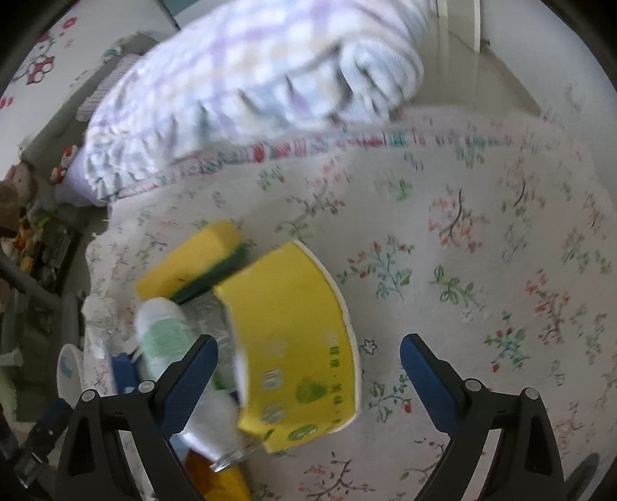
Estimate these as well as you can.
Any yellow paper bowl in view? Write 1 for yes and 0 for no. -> 1
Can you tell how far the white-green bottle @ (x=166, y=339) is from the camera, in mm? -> 115 millimeters or so.
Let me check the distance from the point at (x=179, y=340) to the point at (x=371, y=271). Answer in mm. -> Around 130 millimeters.
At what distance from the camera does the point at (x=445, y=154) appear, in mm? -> Looks like 177 millimeters.
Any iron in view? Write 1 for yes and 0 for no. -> 0
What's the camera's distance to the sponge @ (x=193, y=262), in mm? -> Roughly 142 millimeters from the viewpoint.
